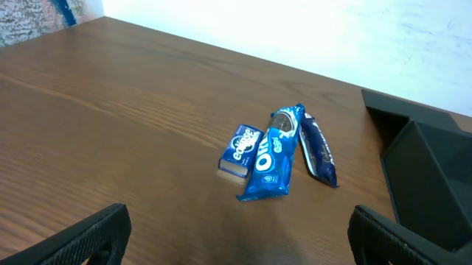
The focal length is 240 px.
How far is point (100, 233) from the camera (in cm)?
7.6
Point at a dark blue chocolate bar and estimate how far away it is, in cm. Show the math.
Pixel: (317, 154)
Endpoints: (304, 155), (328, 147)
Size in pixels = sqrt((328 - 304)^2 + (155 - 147)^2) = 25 px
Physical size: about 3.5 cm
Depth = focal length * physical size / size in pixels = 240 * 3.5 / 25 = 33.6 cm
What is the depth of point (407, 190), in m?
0.294
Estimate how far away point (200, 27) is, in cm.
63.0
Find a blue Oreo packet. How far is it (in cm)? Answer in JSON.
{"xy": [268, 185], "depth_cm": 26.2}
